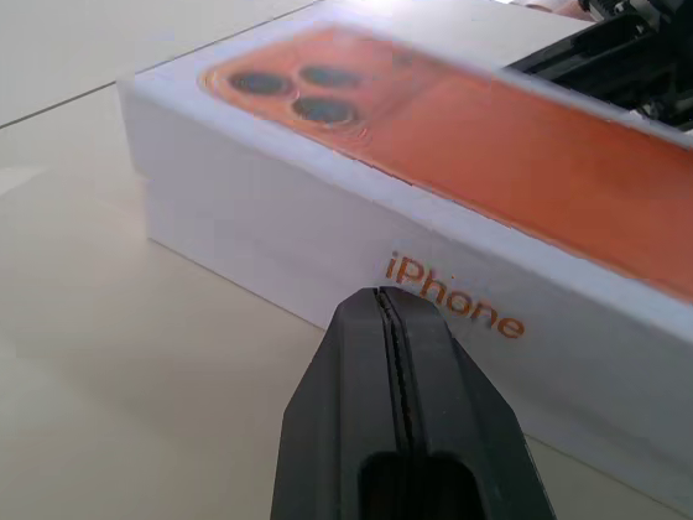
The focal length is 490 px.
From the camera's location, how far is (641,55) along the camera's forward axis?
146 mm

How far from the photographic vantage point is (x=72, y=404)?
0.337ft

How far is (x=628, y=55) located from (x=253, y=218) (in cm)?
12.3

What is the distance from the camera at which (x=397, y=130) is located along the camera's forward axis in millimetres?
108

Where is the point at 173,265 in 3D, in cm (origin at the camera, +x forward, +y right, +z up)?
(13.6, -4.8, -0.2)

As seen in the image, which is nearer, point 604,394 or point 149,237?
point 604,394

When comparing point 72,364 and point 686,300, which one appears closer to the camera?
point 686,300

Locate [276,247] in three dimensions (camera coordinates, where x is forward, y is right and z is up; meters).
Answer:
(0.110, -0.016, 0.003)

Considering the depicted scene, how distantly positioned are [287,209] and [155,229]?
56 mm

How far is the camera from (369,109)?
0.114 metres

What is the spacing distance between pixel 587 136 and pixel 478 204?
56 millimetres

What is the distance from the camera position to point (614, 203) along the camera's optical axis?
0.100 metres

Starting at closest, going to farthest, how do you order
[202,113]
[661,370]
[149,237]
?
[661,370] → [202,113] → [149,237]

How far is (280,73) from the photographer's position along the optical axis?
121mm

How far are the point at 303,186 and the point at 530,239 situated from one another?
0.140ft

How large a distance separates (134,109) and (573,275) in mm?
97

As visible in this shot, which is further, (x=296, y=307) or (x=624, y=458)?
(x=296, y=307)

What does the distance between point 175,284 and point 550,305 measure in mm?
93

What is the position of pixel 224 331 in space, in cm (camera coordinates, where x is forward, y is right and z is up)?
(12.0, -3.0, -1.8)

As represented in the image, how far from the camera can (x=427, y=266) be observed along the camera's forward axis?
9.0 centimetres

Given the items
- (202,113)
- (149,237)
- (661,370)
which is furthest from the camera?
(149,237)

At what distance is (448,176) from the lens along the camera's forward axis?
0.318ft

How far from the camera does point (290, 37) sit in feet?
0.459
